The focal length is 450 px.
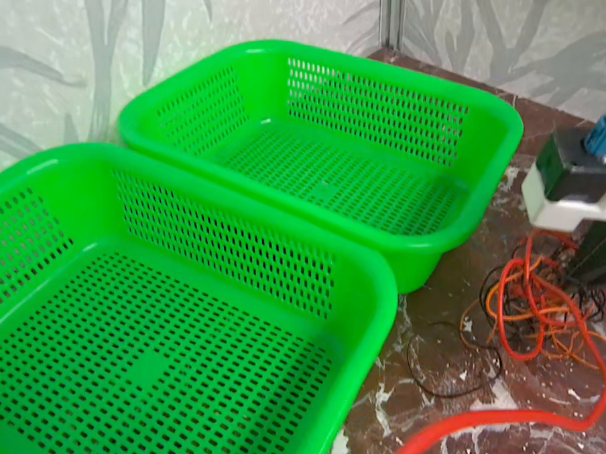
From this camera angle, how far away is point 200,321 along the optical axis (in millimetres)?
423

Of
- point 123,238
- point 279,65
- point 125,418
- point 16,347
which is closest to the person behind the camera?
point 125,418

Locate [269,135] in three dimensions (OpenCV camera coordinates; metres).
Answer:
(-0.040, -0.112, 0.624)

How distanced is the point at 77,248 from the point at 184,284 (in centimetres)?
12.4

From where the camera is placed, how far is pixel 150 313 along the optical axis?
0.435 meters

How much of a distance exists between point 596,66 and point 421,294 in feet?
1.571

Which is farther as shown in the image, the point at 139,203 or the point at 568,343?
the point at 139,203

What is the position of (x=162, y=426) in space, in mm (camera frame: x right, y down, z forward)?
(-107, 146, 354)

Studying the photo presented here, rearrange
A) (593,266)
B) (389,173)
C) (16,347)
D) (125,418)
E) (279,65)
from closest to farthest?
(593,266) → (125,418) → (16,347) → (389,173) → (279,65)

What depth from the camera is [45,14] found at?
474mm

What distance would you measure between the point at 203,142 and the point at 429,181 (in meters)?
0.278

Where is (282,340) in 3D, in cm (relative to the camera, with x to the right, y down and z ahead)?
(-1.6, 9.5, 39.9)

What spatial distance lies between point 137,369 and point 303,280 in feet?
0.513

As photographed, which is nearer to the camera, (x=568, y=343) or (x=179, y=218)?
(x=568, y=343)

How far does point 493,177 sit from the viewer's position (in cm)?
38.4

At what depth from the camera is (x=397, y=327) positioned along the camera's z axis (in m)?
0.405

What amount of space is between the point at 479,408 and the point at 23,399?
0.369m

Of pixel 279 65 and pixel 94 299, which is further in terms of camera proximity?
pixel 279 65

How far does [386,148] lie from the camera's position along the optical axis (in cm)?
57.3

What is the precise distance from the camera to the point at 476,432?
0.331 m

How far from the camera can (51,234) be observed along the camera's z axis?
473 mm

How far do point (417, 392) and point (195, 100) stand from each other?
0.396 m

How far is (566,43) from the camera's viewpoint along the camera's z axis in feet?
2.166
